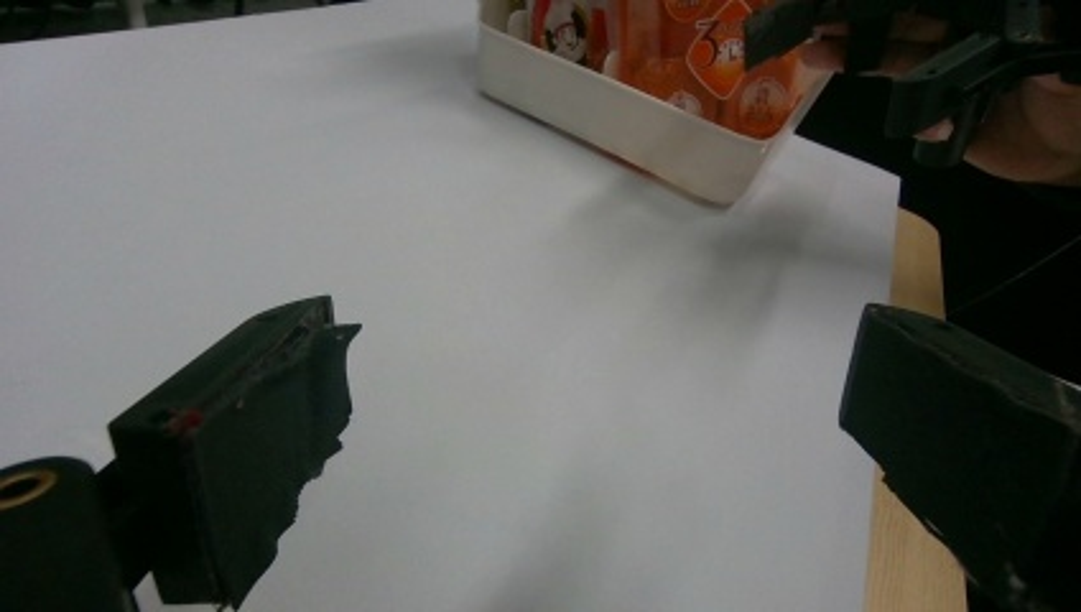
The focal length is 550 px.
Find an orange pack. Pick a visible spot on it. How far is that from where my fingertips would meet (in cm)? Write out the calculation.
Where the fingertips would meet: pixel (590, 338), depth: about 11.2 cm
Orange pack: pixel (681, 34), depth: about 33.3 cm
Forward = object depth - fingertip depth = 33.3 - 11.2 = 22.1 cm
Right of the fingertips: about 7.7 cm
Down from the fingertips: about -17.1 cm
Straight-line distance = sqrt(forward^2 + right^2 + down^2) = sqrt(22.1^2 + 7.7^2 + (-17.1)^2) = 29.0 cm
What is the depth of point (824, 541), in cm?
19.2
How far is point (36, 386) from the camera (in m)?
0.166
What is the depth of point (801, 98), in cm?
33.4
